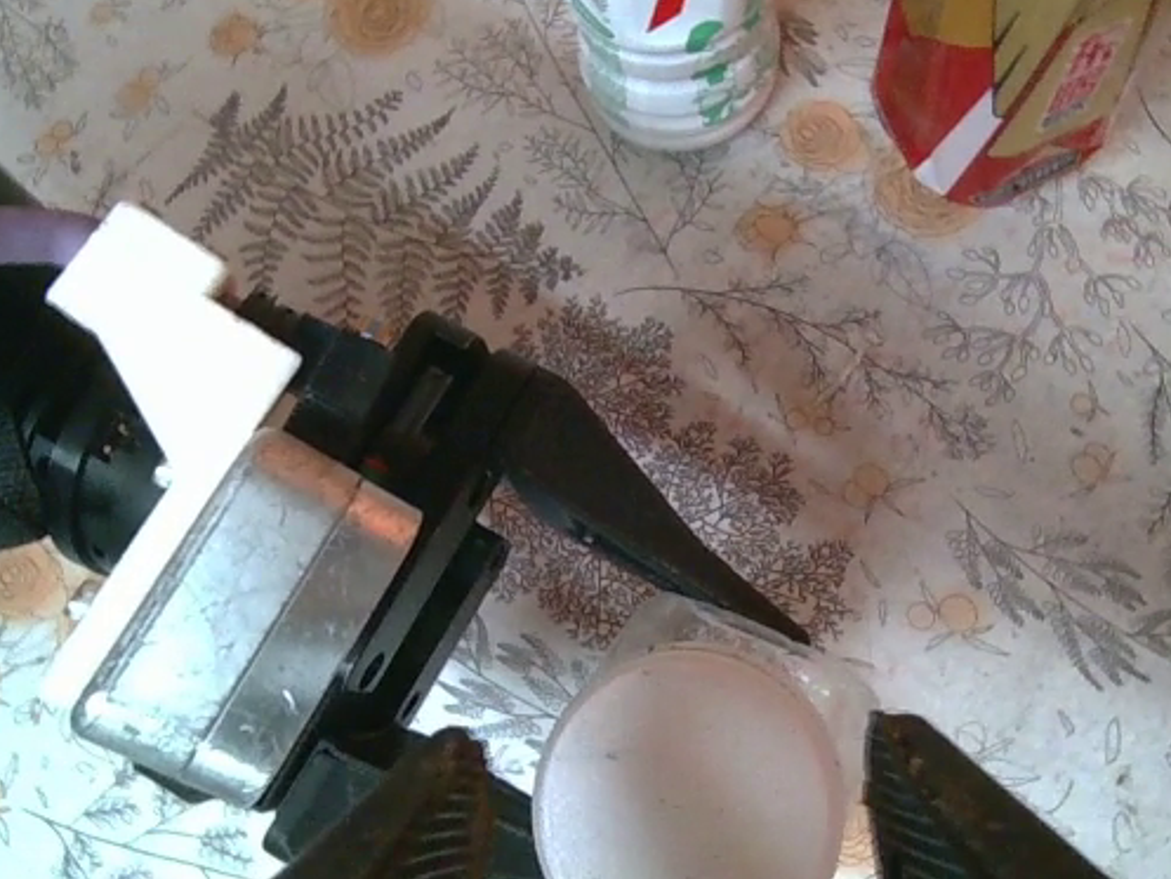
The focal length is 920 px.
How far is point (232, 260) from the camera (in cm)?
32.6
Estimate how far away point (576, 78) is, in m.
0.330
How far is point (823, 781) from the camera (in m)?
0.113
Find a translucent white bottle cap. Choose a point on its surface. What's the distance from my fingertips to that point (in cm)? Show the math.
Where the fingertips would meet: pixel (680, 766), depth ≈ 9.6 cm
Translucent white bottle cap: pixel (691, 790), depth ≈ 11.3 cm
Forward = object depth − fingertip depth = 11.3 − 9.6 = 1.7 cm
Right of the fingertips ≈ 0.2 cm
Down from the fingertips ≈ 0.9 cm
Total distance = √(forward² + right² + down²) = √(1.7² + 0.2² + 0.9²) = 1.9 cm
